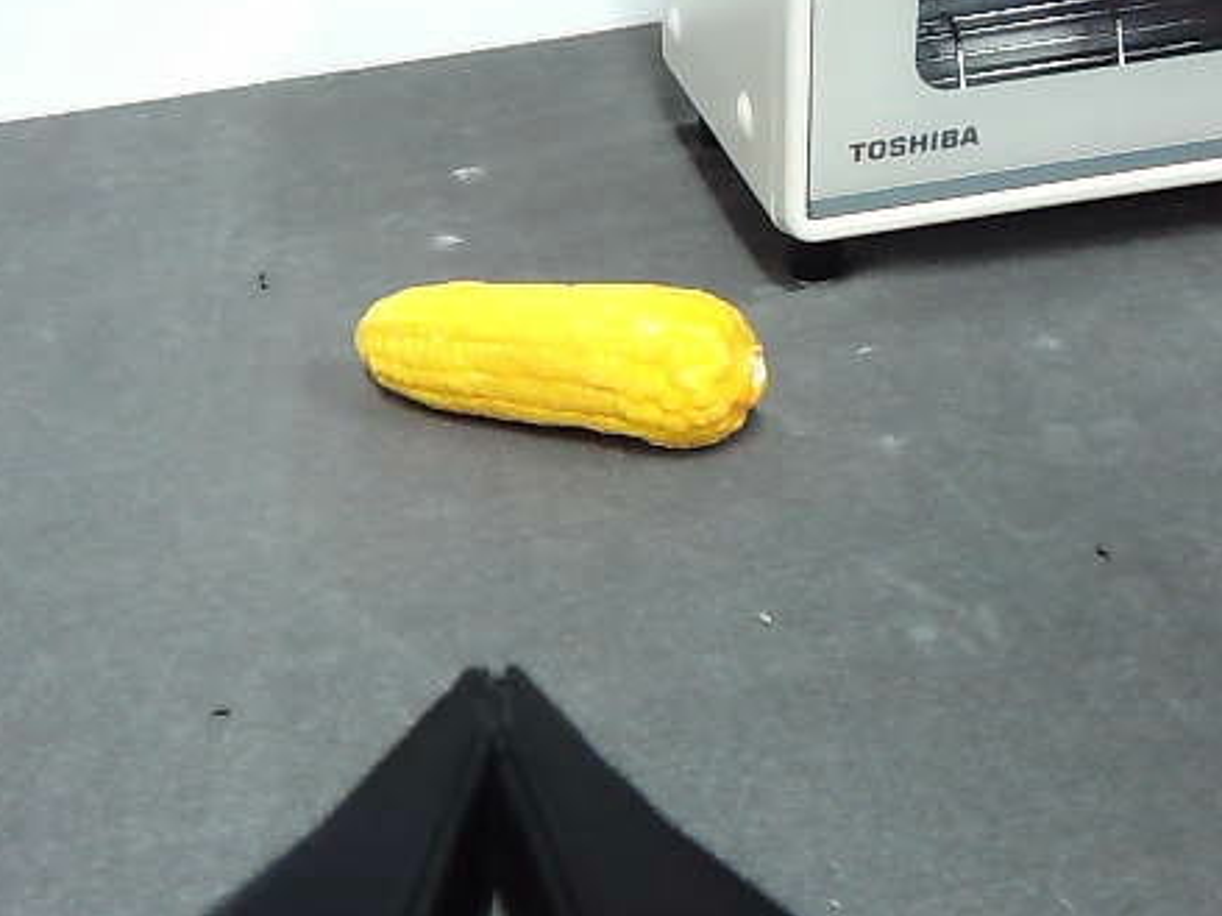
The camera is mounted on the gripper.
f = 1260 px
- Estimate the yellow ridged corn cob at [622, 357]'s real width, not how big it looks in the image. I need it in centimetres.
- 4.2 cm
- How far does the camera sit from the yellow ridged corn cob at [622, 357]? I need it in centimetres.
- 35.0 cm
